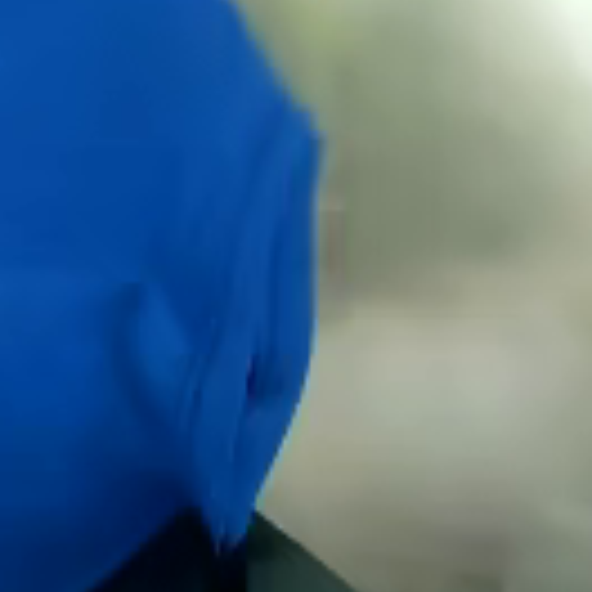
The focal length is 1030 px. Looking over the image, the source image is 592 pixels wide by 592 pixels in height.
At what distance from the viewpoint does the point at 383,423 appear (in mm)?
286

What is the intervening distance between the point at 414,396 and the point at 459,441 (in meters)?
0.019

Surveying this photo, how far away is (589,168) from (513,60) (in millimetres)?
34

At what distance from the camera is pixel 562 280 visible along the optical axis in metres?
0.282

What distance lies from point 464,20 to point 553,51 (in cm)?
2.4

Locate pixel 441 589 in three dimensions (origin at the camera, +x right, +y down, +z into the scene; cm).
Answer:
(4.3, 8.5, 29.6)

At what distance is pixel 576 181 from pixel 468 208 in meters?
0.028

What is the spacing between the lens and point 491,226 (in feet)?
0.909

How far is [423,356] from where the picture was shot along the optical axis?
28.3 centimetres

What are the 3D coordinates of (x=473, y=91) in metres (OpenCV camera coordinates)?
(0.044, -0.051, 0.269)

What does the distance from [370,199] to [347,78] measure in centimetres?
3.1

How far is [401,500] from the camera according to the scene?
0.290 metres

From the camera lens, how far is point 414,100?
268mm

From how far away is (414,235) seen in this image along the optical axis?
276mm

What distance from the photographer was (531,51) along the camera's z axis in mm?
269

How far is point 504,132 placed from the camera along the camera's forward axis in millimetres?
272

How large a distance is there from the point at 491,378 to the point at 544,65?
82 mm

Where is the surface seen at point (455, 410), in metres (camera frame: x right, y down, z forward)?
(0.044, 0.032, 0.287)
